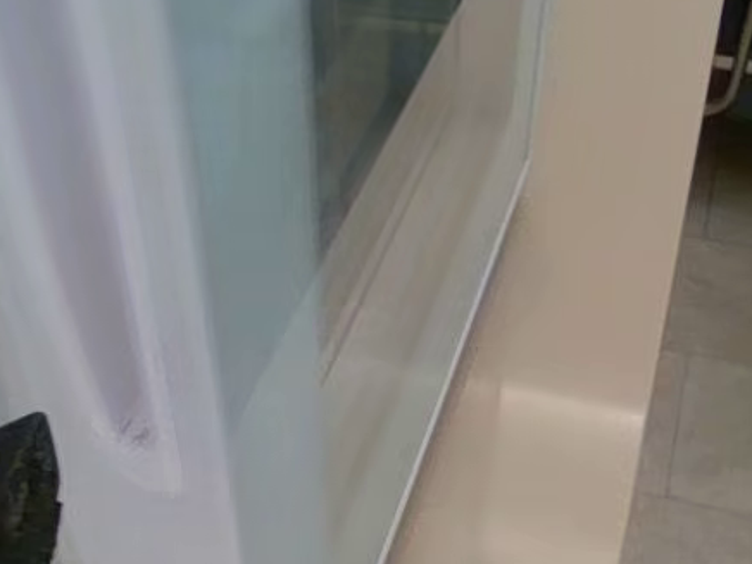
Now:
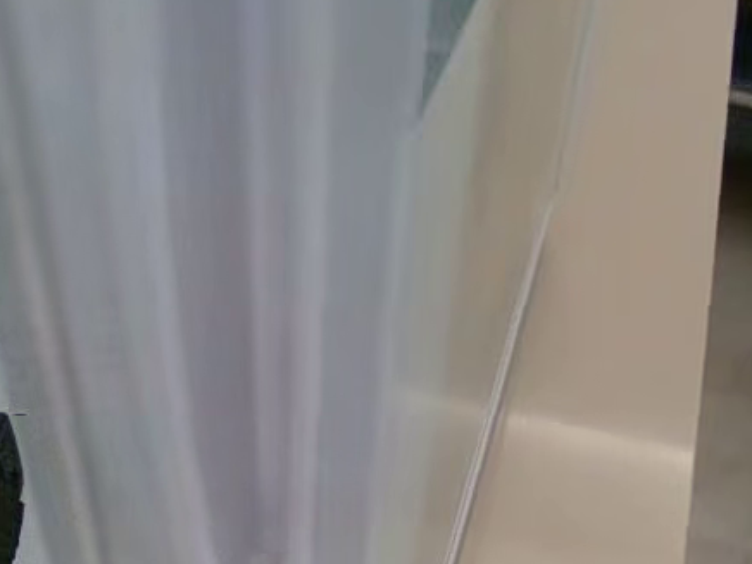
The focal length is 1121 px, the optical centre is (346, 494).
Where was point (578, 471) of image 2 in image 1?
[543, 410]
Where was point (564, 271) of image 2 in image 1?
[543, 232]
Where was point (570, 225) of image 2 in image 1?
[551, 189]
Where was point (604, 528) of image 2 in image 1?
[563, 459]
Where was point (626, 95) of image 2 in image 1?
[616, 68]
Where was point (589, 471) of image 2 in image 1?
[553, 410]
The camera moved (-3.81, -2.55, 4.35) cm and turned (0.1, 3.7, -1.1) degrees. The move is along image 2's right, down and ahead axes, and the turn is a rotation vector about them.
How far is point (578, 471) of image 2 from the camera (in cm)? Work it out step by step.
Same point in image 1: (543, 410)
Lens distortion: small
Corrected for the turn = (543, 410) rotated by (-0.1, -3.7, 1.1) degrees = (471, 416)
Parallax in x = 471 - 578 = -107 px
Pixels from centre = 471 - 346 = 125 px
Depth = (focal length * move right - pixels from centre * move ahead) / parallax = (1121 * (-3.81) - 125 * 4.35) / (-107) = (-4271.01 - 543.75) / (-107) = -4814.76 / (-107) = 45.0 cm
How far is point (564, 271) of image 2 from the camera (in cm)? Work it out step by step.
Same point in image 1: (543, 232)
Lens distortion: small
Corrected for the turn = (543, 232) rotated by (-0.1, -3.7, 1.1) degrees = (474, 240)
Parallax in x = 474 - 564 = -90 px
Pixels from centre = 474 - 346 = 128 px
Depth = (focal length * move right - pixels from centre * move ahead) / parallax = (1121 * (-3.81) - 128 * 4.35) / (-90) = (-4271.01 - 556.8) / (-90) = -4827.81 / (-90) = 53.6 cm
